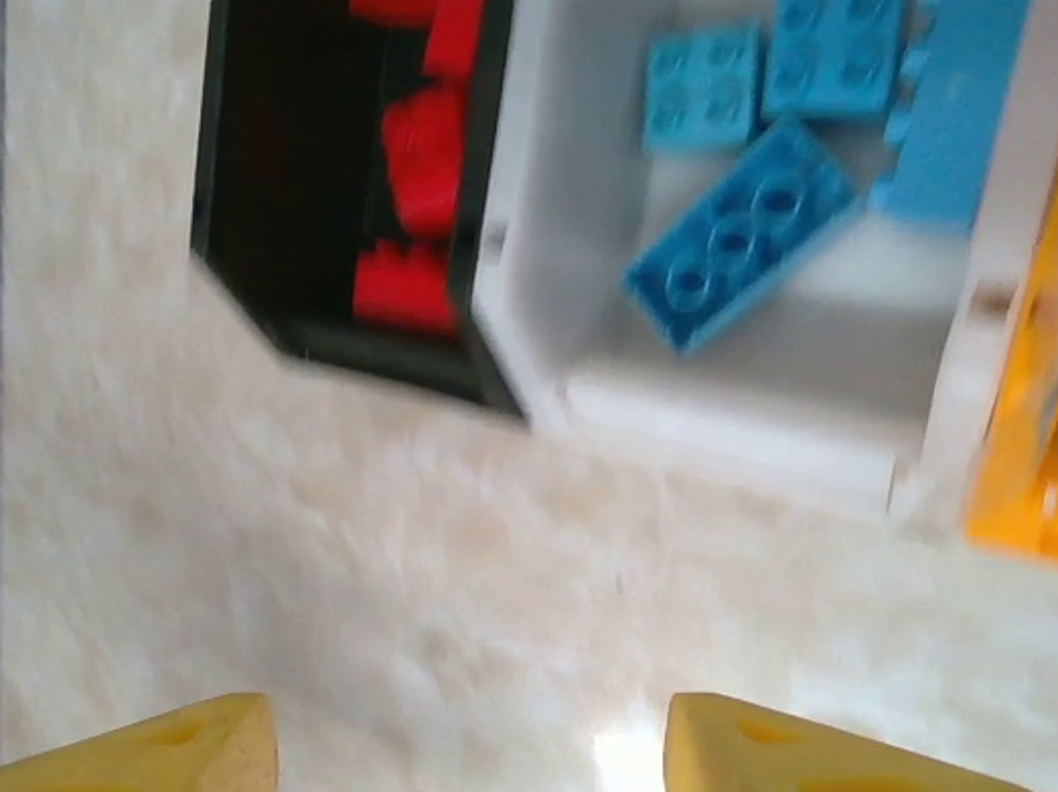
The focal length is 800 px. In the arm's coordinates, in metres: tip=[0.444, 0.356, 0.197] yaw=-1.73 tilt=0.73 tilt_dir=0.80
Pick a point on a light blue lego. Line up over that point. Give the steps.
Light blue lego: at (785, 195)
Spot straight below the gripper: (821, 516)
Offset right in the picture ≈ -0.007 m
Offset up in the picture ≈ 0.093 m
Picture right, in the arm's axes = (cos(yaw), sin(yaw)) = (cos(-1.73), sin(-1.73)) = (-0.159, -0.987)
Picture up, in the arm's axes = (-sin(yaw), cos(yaw)) = (0.987, -0.159)
Move = offset right · picture right + offset up · picture up = -0.007 · (-0.159, -0.987) + 0.093 · (0.987, -0.159) = (0.093, -0.008) m
New position = tip + move = (0.444, 0.356) + (0.093, -0.008) = (0.537, 0.348) m
Distance to move = √(0.093² + (-0.008)²) = 0.093 m
Lined up before moving (within 0.02 m)? 0.093 ≥ 0.02, so no
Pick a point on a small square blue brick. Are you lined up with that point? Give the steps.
Small square blue brick: at (700, 90)
Spot straight below the gripper: (821, 516)
Offset right in the picture ≈ -0.029 m
Offset up in the picture ≈ 0.126 m
Picture right, in the arm's axes = (cos(yaw), sin(yaw)) = (cos(-1.73), sin(-1.73)) = (-0.159, -0.987)
Picture up, in the arm's axes = (-sin(yaw), cos(yaw)) = (0.987, -0.159)
Move = offset right · picture right + offset up · picture up = -0.029 · (-0.159, -0.987) + 0.126 · (0.987, -0.159) = (0.129, 0.009) m
New position = tip + move = (0.444, 0.356) + (0.129, 0.009) = (0.573, 0.365) m
Distance to move = √(0.129² + 0.009²) = 0.129 m
Lined up (within 0.02 m)? 0.129 ≥ 0.02, so no
